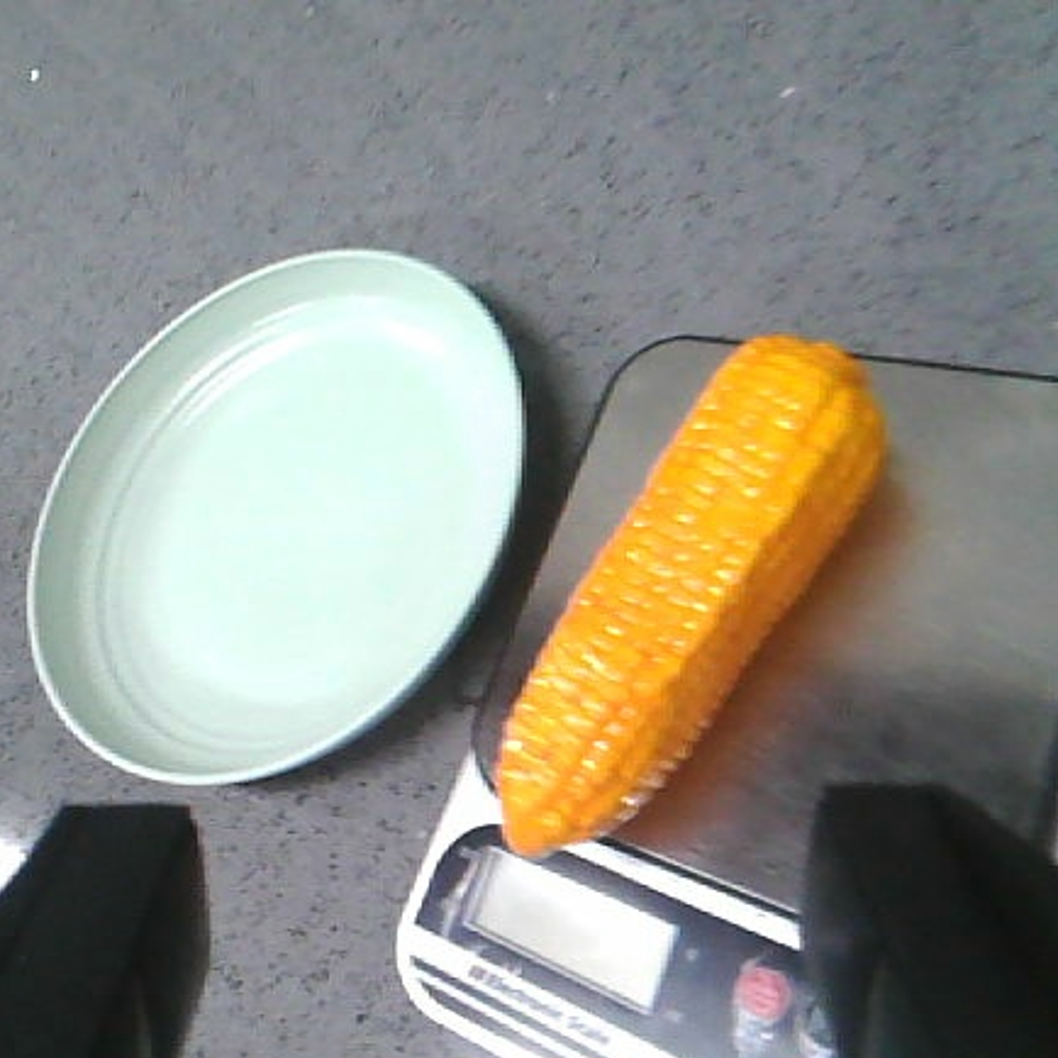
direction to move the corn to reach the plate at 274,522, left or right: left
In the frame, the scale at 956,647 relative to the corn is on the right.
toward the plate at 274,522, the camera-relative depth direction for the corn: farther
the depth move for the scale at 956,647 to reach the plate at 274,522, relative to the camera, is farther
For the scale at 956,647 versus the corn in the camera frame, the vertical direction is down.
